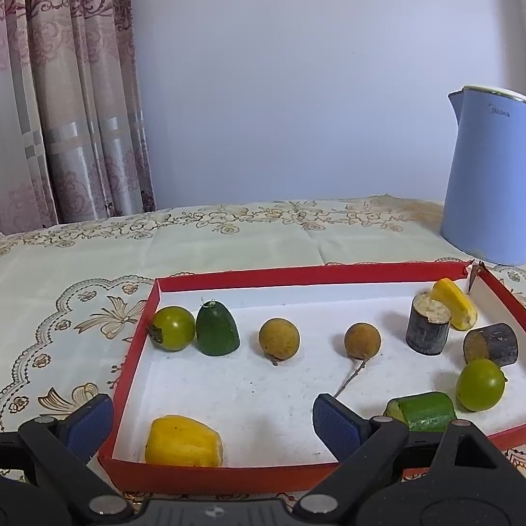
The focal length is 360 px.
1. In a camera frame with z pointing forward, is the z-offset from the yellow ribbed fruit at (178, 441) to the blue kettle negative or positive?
positive
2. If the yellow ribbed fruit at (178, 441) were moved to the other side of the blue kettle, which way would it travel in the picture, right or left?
right
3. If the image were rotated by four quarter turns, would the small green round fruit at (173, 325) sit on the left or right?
left
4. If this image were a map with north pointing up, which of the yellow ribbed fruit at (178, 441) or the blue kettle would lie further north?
the blue kettle
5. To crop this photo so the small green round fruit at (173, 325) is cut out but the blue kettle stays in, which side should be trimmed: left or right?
left
